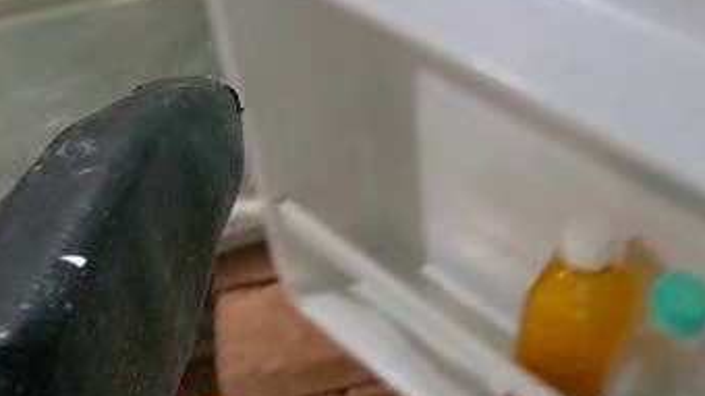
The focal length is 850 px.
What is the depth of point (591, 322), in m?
0.46
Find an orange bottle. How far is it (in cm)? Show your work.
Pixel: (579, 326)
Edges: (527, 288), (630, 333)
Size in the image = sqrt((630 - 527)^2 + (333 - 288)^2) = 112 px
Actual size ≈ 6.2 cm
Distance = focal length * actual size / size in the image = 850 * 6.2 / 112 = 47.1 cm
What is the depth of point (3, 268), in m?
0.06
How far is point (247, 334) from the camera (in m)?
0.78
